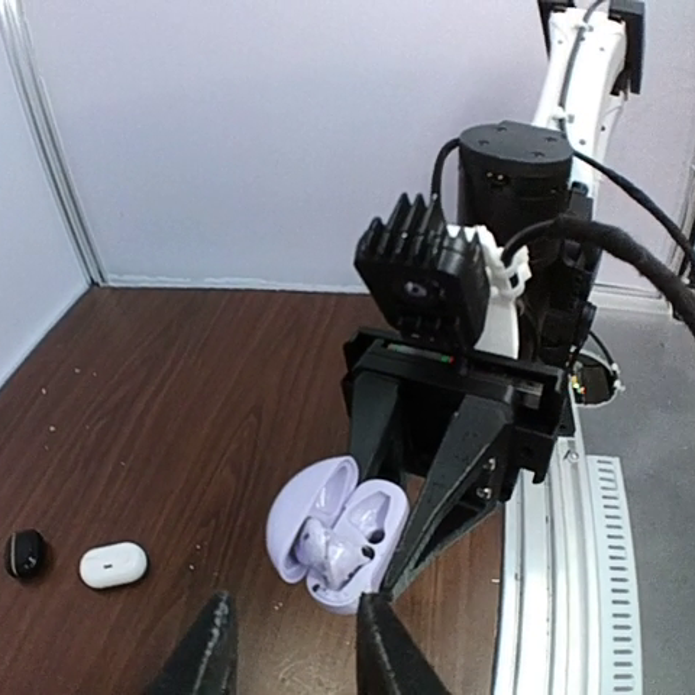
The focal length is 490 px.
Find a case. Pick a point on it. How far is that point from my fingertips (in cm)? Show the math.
Where the fingertips would meet: at (297, 614), depth: about 9.3 cm
Case: at (316, 507), depth: about 15.5 cm
Ahead = object depth - fingertip depth = 15.5 - 9.3 = 6.2 cm
Right of the fingertips: about 0.7 cm
Down from the fingertips: about -0.5 cm
Distance = sqrt(ahead^2 + right^2 + down^2) = sqrt(6.2^2 + 0.7^2 + (-0.5)^2) = 6.3 cm
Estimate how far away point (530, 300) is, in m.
0.234
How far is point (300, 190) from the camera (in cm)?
69.2
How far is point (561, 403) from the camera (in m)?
0.174
